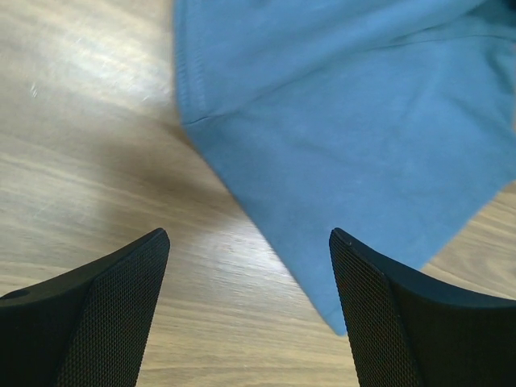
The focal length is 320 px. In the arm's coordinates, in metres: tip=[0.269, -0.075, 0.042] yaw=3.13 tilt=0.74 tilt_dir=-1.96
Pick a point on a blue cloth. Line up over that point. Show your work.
Blue cloth: pixel (353, 116)
Where the gripper would land: (230, 214)
Error right in the image ~ 0.077 m
Error up in the image ~ 0.055 m
Image right, in the arm's axes = (cos(yaw), sin(yaw)) = (cos(3.13), sin(3.13)) = (-1.000, 0.012)
Image up, in the arm's axes = (-sin(yaw), cos(yaw)) = (-0.012, -1.000)
Move = error right * image right + error up * image up = 0.077 * (-1.000, 0.012) + 0.055 * (-0.012, -1.000) = (-0.078, -0.054) m
Target = tip + move = (0.269, -0.075) + (-0.078, -0.054) = (0.191, -0.129) m
Length of the move = sqrt((-0.078)**2 + (-0.054)**2) = 0.095 m
Lined up before the move (within 0.02 m)? 0.095 >= 0.02, so no
